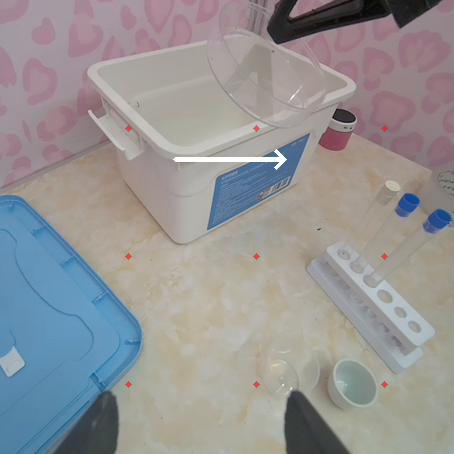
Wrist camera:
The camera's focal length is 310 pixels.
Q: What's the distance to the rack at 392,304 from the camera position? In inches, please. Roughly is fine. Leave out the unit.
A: 14
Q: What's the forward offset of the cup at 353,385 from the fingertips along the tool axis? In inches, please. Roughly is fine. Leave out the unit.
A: 6
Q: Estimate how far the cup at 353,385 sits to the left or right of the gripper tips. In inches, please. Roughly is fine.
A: right 7
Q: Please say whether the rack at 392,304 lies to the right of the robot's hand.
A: yes
